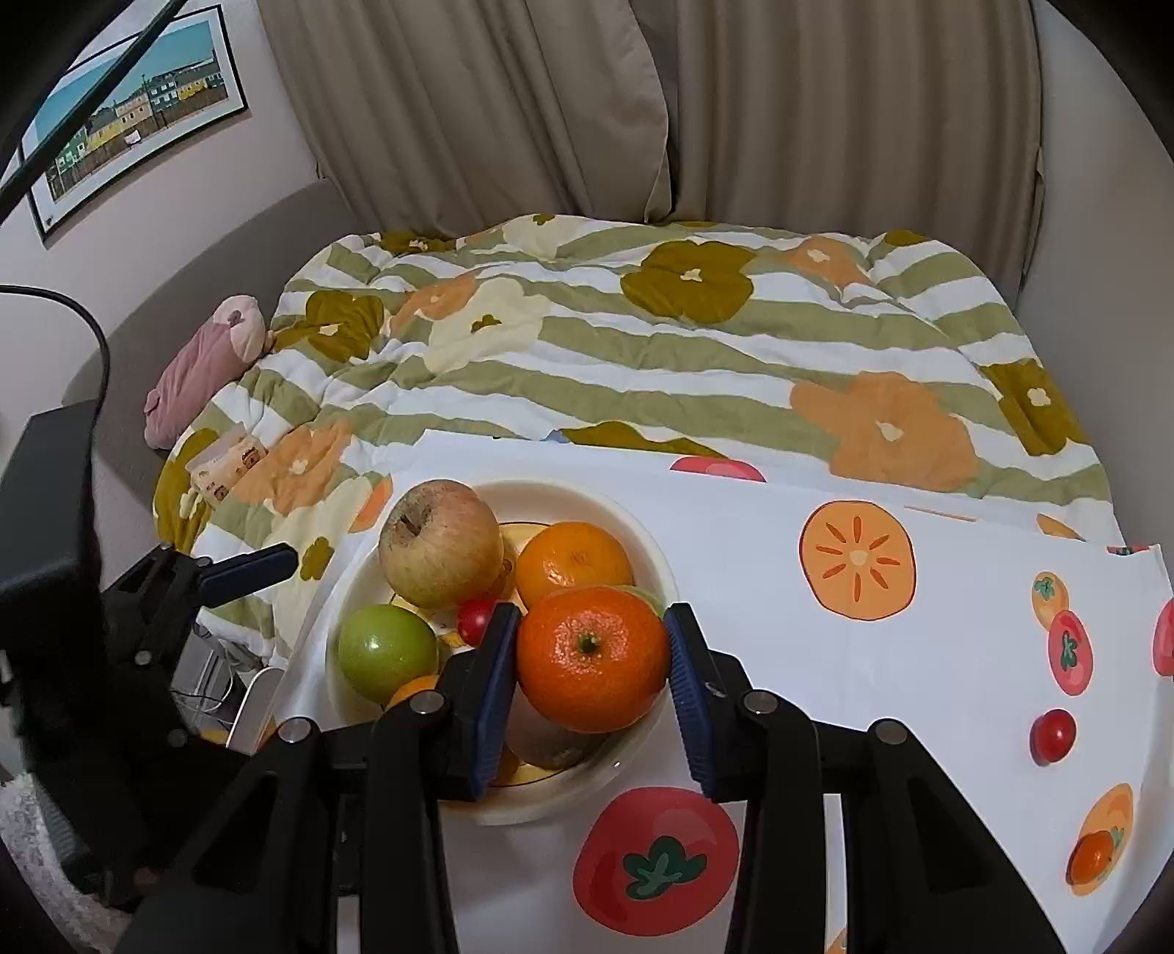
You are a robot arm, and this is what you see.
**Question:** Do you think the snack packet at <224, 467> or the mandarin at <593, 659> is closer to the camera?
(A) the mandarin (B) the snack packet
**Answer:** (A)

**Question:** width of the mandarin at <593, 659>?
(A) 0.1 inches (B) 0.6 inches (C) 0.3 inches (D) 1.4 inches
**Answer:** (D)

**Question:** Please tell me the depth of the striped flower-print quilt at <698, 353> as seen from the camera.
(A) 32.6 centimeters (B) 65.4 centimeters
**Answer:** (B)

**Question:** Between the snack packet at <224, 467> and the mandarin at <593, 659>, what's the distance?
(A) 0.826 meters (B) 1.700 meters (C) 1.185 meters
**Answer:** (A)

